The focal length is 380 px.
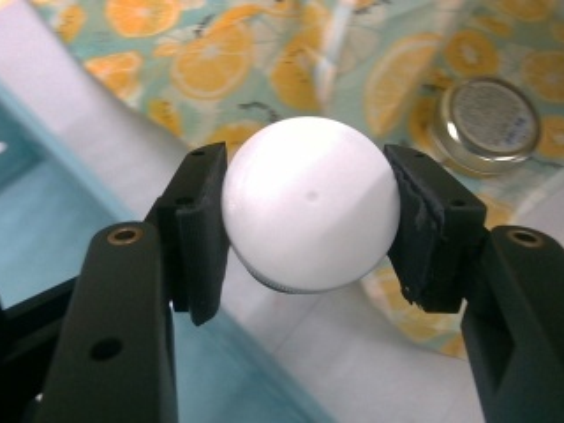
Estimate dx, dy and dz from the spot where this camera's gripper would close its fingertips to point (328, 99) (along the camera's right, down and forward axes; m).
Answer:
(0.019, -0.051, 0.082)

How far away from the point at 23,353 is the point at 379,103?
0.176 m

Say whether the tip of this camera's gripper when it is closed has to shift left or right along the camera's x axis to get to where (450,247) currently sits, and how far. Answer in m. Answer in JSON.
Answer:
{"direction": "right", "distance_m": 0.027}

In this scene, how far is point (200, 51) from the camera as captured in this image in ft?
0.712

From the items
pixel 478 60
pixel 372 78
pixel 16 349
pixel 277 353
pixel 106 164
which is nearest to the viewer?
pixel 16 349

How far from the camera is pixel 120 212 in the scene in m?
0.143

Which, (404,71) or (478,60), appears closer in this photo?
(404,71)

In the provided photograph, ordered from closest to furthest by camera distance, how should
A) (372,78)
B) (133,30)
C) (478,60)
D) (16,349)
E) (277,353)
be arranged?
(16,349), (372,78), (277,353), (133,30), (478,60)

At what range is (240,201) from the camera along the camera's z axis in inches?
3.05

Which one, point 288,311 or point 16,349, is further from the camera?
point 288,311

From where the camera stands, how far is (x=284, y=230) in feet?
0.245

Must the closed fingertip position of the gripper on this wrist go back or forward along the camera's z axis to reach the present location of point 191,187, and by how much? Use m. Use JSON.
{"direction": "back", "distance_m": 0.031}

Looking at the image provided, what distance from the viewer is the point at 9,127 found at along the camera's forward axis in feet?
0.676

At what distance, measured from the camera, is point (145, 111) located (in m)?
0.225

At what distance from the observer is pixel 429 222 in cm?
7.2

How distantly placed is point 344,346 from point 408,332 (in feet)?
0.123

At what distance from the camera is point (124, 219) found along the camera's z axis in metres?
0.141

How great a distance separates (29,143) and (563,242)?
0.338 meters

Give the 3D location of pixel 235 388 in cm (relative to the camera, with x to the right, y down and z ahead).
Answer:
(-2.4, 9.3, 19.9)

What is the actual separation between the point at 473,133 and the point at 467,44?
10.0 cm

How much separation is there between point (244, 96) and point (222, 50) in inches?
1.21

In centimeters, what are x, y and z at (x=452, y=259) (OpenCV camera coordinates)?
(3.2, 0.9, 7.1)

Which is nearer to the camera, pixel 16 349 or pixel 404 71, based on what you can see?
pixel 16 349

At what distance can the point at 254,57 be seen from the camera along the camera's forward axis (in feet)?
0.676

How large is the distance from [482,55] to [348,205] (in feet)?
0.945

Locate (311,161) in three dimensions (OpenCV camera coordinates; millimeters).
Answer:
(6, -10, 79)

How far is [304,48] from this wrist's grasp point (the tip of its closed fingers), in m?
0.120
